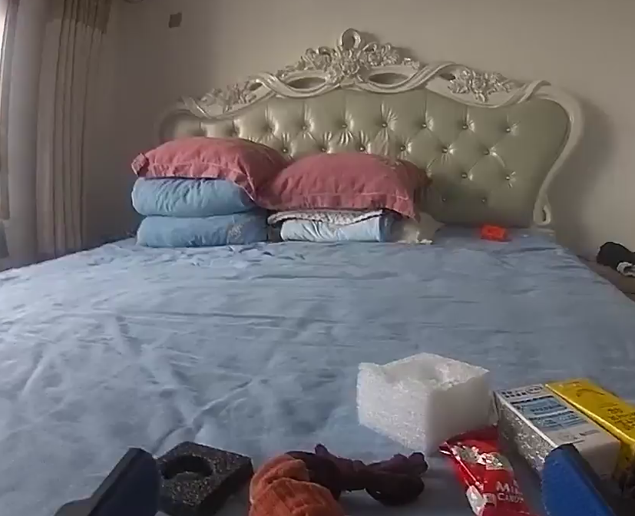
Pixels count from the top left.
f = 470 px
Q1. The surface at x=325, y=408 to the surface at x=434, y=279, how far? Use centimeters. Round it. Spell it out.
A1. Sixty-five centimetres

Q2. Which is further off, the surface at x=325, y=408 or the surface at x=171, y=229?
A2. The surface at x=171, y=229

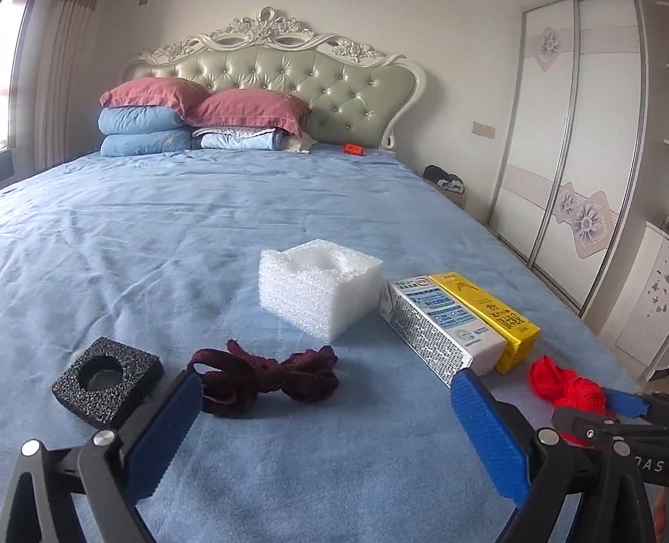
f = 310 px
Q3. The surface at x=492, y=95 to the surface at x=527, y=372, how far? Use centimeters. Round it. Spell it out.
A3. Two hundred thirty centimetres

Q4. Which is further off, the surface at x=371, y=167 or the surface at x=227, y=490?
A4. The surface at x=371, y=167

